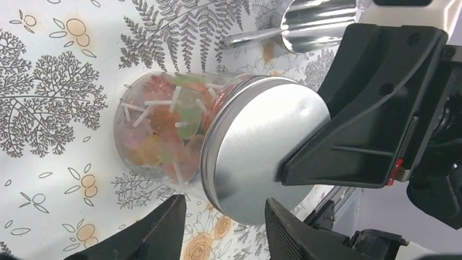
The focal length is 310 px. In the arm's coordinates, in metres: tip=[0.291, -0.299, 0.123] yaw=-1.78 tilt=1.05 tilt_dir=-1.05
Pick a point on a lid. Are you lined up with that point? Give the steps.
Lid: pixel (258, 157)
Where the gripper would land if it went straight down: (207, 198)
Gap right in the image: about 0.025 m
Gap up in the image: about 0.019 m
Image right, in the arm's axes = (cos(yaw), sin(yaw)) = (cos(-1.78), sin(-1.78)) = (-0.208, -0.978)
Image up, in the arm's axes = (-sin(yaw), cos(yaw)) = (0.978, -0.208)
Move = gap right * image right + gap up * image up = 0.025 * (-0.208, -0.978) + 0.019 * (0.978, -0.208) = (0.013, -0.028) m
New position = tip + move = (0.291, -0.299) + (0.013, -0.028) = (0.304, -0.327) m
Distance to move = sqrt(0.013^2 + (-0.028)^2) = 0.031 m
Lined up (within 0.02 m)? 0.031 >= 0.02, so no
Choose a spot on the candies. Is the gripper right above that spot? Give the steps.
Candies: pixel (163, 130)
Where the gripper would land if it went straight down: (207, 198)
Gap right in the image: about 0.013 m, after correcting for the viewing angle (in raw pixels, the point is left of the landing spot)
Gap up in the image: about 0.029 m
Image right, in the arm's axes = (cos(yaw), sin(yaw)) = (cos(-1.78), sin(-1.78)) = (-0.208, -0.978)
Image up, in the arm's axes = (-sin(yaw), cos(yaw)) = (0.978, -0.208)
Move = gap right * image right + gap up * image up = 0.013 * (-0.208, -0.978) + 0.029 * (0.978, -0.208) = (0.026, -0.019) m
New position = tip + move = (0.291, -0.299) + (0.026, -0.019) = (0.317, -0.318) m
Distance to move = sqrt(0.026^2 + (-0.019)^2) = 0.032 m
Lined up (within 0.02 m)? 0.032 >= 0.02, so no
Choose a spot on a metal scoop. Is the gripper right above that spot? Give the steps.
Metal scoop: pixel (317, 20)
Where the gripper would land if it went straight down: (207, 198)
Gap right in the image: about 0.226 m
Gap up in the image: about 0.124 m
Image right, in the arm's axes = (cos(yaw), sin(yaw)) = (cos(-1.78), sin(-1.78)) = (-0.208, -0.978)
Image up, in the arm's axes = (-sin(yaw), cos(yaw)) = (0.978, -0.208)
Move = gap right * image right + gap up * image up = 0.226 * (-0.208, -0.978) + 0.124 * (0.978, -0.208) = (0.074, -0.247) m
New position = tip + move = (0.291, -0.299) + (0.074, -0.247) = (0.365, -0.546) m
Distance to move = sqrt(0.074^2 + (-0.247)^2) = 0.258 m
Lined up (within 0.02 m)? 0.258 >= 0.02, so no
